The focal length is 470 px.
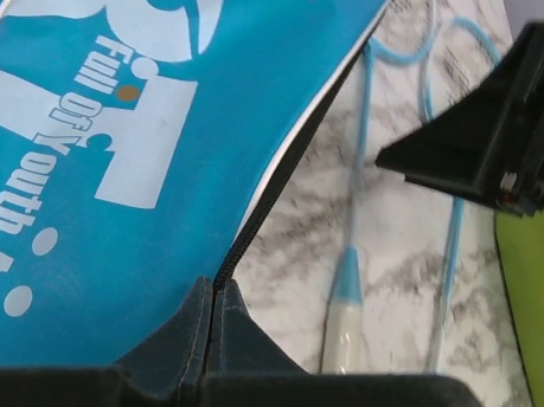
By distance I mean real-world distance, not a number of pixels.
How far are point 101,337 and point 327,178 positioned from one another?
10.42 inches

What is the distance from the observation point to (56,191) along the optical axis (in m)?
0.183

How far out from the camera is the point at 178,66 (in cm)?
21.8

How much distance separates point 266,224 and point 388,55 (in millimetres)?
252

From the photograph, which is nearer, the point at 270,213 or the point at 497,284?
the point at 270,213

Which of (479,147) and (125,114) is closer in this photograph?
(125,114)

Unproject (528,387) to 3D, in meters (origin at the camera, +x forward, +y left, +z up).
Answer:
(0.527, -0.287, -0.207)

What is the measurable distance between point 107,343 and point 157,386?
0.100 m

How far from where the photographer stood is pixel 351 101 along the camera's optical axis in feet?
1.423

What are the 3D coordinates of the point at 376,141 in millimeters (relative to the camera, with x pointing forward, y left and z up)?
(445, -96, 57)

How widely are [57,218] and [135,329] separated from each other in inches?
2.25

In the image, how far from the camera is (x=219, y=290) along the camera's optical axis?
0.438 ft

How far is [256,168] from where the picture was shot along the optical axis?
7.07 inches

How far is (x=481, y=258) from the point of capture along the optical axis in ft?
1.711

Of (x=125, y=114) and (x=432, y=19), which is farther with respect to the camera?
(x=432, y=19)

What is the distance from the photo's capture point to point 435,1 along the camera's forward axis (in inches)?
22.78

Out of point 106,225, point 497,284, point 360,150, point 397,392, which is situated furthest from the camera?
point 497,284

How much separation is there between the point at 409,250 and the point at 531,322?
187mm

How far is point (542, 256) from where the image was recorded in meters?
0.496

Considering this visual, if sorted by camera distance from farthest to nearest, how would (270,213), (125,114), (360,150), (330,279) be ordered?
1. (360,150)
2. (330,279)
3. (270,213)
4. (125,114)

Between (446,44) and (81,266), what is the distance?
1.752 feet

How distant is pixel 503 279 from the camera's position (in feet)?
1.778

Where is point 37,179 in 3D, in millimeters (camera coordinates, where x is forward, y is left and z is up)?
(185, 97, 10)
